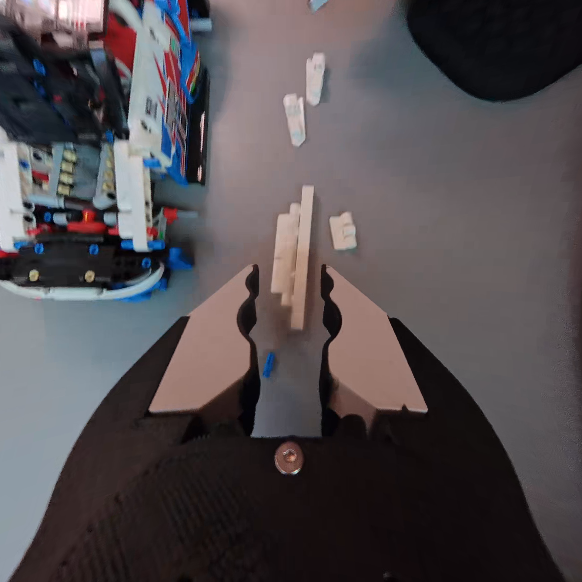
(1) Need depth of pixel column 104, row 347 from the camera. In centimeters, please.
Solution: ~16.8 centimetres.
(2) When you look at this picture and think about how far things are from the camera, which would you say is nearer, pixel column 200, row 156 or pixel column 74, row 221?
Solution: Pixel column 74, row 221.
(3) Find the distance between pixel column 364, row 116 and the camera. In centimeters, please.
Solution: ~18.8 centimetres.
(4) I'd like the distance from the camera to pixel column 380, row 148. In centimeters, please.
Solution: ~18.4 centimetres.
